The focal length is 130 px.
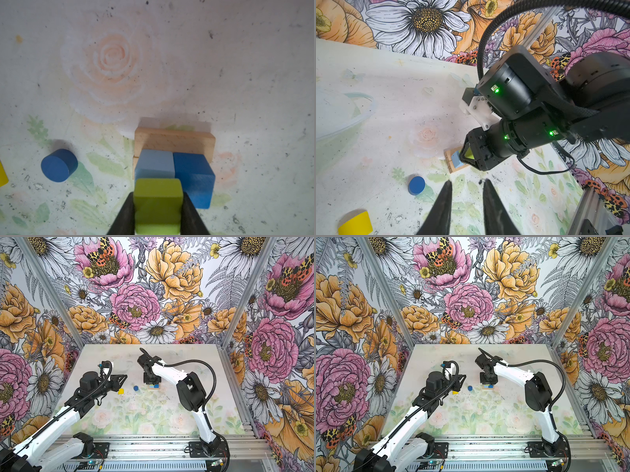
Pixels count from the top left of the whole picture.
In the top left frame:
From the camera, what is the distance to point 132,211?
0.244 ft

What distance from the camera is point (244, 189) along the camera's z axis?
0.144 metres

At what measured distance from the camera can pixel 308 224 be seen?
0.149 m

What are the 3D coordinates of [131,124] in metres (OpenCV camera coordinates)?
(-0.026, 0.007, 0.136)

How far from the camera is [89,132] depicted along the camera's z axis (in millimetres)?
140

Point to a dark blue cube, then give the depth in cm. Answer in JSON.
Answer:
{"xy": [194, 174], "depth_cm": 9.6}

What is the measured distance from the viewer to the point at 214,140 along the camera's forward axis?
12.0 cm

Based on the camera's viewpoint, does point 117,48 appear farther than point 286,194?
No

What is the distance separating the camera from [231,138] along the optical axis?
0.133 meters

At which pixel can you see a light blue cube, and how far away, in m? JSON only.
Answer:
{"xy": [154, 162], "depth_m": 0.104}

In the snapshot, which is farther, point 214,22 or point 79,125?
point 79,125

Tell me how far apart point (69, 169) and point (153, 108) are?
10.5cm

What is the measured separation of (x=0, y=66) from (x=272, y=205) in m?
0.317

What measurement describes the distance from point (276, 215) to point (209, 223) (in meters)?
0.078

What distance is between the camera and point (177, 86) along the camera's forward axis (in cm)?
12.6

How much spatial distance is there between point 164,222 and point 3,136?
193 millimetres

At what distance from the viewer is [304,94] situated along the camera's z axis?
0.395ft

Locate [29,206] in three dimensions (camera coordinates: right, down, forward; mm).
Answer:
(-166, 108, 167)

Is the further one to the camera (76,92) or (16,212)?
(16,212)

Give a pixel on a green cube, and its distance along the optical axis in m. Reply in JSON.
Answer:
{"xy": [158, 195], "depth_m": 0.078}
